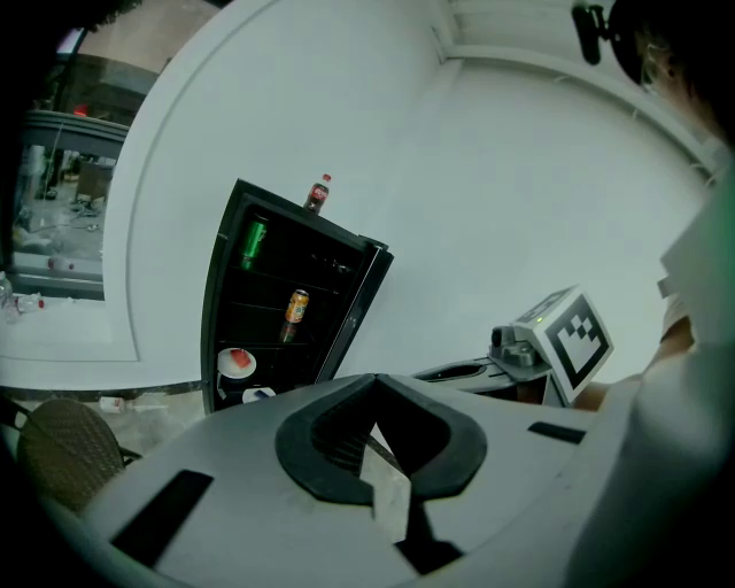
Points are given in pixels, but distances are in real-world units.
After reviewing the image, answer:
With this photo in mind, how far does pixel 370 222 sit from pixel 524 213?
724 millimetres

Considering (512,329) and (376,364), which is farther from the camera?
(376,364)

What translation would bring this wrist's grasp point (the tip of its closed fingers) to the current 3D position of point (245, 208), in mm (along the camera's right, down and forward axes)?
(-237, -205, 142)

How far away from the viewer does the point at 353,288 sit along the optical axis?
1.597 ft

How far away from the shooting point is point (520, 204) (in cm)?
56.3

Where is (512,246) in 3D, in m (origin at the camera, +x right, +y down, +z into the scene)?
(0.577, -0.192, 0.590)

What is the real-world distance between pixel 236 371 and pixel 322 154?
33.33 inches

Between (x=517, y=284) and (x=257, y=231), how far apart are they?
0.91 metres

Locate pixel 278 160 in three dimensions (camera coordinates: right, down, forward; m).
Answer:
(-0.319, -0.451, 0.461)

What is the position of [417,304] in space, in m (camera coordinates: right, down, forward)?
(0.203, 0.055, 0.771)

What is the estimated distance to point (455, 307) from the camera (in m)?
0.70

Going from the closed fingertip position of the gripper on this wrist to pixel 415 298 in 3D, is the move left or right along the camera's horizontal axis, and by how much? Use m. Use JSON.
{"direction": "right", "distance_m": 0.185}

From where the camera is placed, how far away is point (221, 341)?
0.34 m

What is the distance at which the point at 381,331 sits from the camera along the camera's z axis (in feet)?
2.78

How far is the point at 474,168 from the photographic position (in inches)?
25.19

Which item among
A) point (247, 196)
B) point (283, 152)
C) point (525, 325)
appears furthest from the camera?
point (283, 152)

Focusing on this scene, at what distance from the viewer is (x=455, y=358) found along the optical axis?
0.69 meters

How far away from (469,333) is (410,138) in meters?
1.06

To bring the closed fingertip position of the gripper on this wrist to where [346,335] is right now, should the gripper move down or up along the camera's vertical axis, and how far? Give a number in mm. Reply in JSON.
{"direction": "down", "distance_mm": 75}

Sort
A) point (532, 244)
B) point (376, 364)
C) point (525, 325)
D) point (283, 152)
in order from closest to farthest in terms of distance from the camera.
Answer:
point (525, 325) → point (283, 152) → point (532, 244) → point (376, 364)

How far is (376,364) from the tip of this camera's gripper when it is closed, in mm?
816

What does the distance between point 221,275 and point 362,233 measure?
2.293ft

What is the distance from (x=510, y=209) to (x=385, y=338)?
0.82 meters

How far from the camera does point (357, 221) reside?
805mm

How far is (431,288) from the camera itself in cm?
74.4

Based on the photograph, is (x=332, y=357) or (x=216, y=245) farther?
(x=332, y=357)

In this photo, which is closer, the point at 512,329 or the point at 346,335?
the point at 512,329
